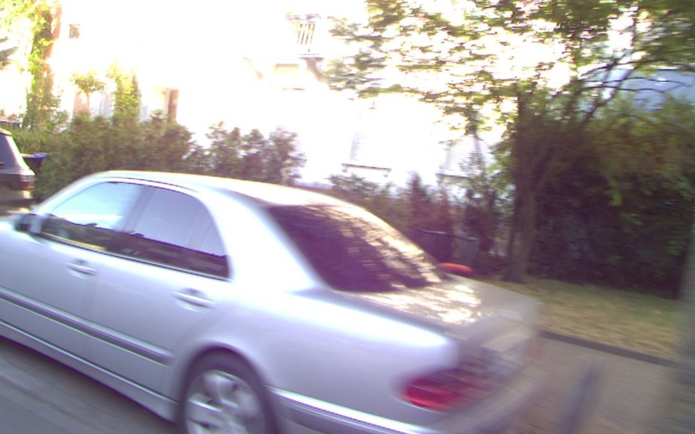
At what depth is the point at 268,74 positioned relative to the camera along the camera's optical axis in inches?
712

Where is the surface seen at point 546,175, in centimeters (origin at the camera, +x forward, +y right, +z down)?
(1049, 319, -66)

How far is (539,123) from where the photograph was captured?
9941mm

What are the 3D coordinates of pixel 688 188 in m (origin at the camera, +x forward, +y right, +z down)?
(10.53, 5.40, -0.47)

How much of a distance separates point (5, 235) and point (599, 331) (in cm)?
647

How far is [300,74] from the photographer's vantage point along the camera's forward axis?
17.9 metres

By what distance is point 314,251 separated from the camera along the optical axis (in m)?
3.32

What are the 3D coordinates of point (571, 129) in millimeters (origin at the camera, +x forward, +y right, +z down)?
(11584, 3976, -1524)

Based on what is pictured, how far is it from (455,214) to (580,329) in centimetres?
444

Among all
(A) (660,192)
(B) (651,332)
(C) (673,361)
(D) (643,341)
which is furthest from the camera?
(A) (660,192)

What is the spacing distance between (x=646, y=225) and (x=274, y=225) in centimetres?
945

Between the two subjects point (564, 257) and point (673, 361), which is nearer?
point (673, 361)

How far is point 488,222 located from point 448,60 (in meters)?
3.98

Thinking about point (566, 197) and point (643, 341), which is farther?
point (566, 197)

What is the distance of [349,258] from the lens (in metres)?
3.46

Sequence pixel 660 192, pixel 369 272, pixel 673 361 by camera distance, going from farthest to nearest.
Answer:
pixel 660 192 → pixel 673 361 → pixel 369 272

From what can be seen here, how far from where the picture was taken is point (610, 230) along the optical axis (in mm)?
11234

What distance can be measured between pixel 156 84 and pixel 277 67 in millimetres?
5197

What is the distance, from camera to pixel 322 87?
1753cm

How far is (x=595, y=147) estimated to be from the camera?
391 inches

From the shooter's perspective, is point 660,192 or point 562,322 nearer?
point 562,322

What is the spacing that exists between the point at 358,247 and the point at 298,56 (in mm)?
14066

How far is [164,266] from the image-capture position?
522cm
